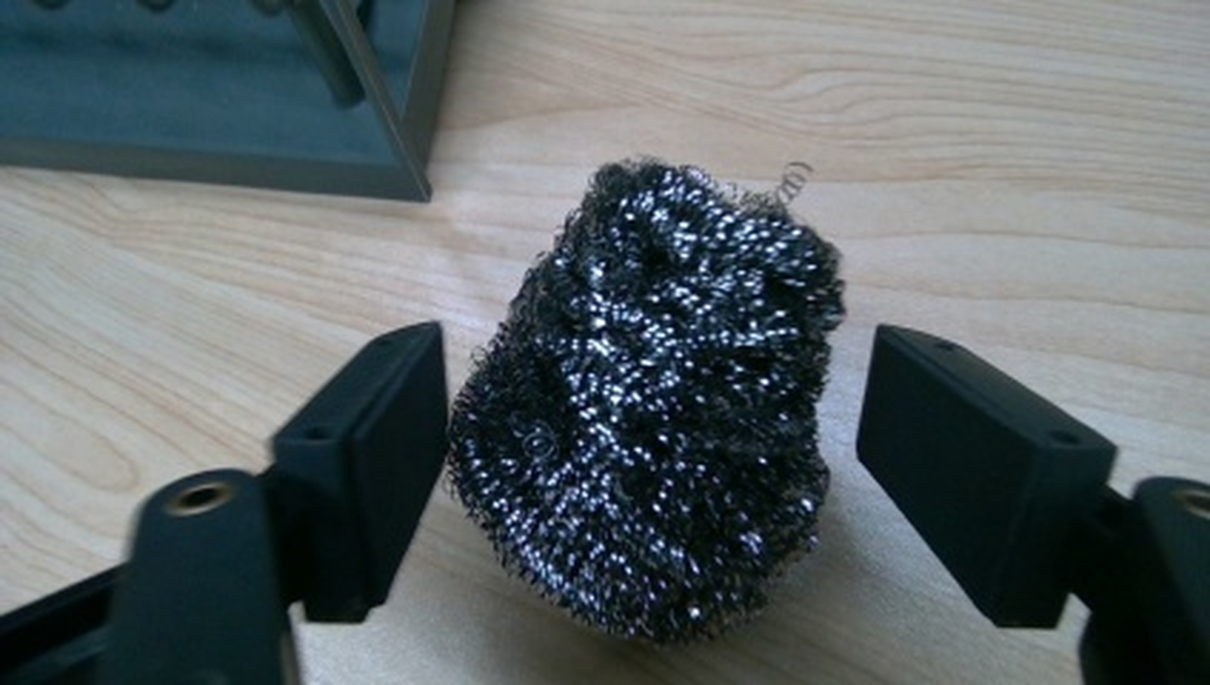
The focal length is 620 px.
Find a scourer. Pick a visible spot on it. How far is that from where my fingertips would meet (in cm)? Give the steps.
Where the fingertips would meet: at (653, 378), depth ≈ 11.2 cm
Scourer: at (649, 395), depth ≈ 7.9 cm
Ahead = object depth - fingertip depth = 7.9 - 11.2 = -3.3 cm
Right of the fingertips ≈ -0.3 cm
Down from the fingertips ≈ 0.0 cm
Straight-line distance = √(ahead² + right² + down²) = √((-3.3)² + (-0.3)² + 0.0²) = 3.3 cm
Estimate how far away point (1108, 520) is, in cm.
6.5
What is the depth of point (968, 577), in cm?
7.4
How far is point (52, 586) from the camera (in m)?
0.121
